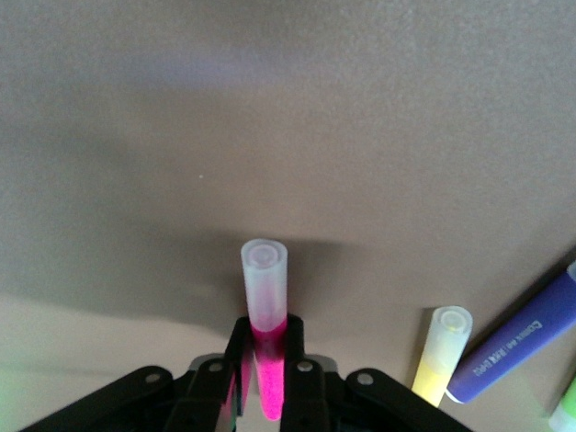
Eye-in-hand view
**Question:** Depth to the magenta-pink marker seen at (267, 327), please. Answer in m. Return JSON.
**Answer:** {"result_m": 0.135}

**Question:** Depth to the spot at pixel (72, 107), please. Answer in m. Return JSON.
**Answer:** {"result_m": 0.089}

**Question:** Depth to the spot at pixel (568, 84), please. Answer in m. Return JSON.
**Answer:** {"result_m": 0.086}

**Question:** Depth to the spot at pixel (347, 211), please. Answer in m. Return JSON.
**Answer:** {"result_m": 0.112}

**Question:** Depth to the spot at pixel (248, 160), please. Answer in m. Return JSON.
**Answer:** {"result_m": 0.100}

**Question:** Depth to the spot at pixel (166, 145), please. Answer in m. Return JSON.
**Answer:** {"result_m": 0.097}

